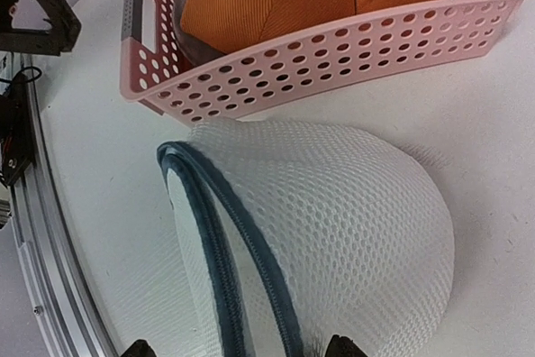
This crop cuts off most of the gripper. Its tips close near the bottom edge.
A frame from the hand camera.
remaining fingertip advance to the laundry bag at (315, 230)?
2.9 cm
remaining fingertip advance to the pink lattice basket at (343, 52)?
13.3 cm
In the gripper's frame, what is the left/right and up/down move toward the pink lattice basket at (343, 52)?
6.4 cm to the right; 9.5 cm up
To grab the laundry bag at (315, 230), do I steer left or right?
right
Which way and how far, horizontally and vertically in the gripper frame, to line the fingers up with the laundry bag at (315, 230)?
2.6 cm to the right; 3.1 cm up
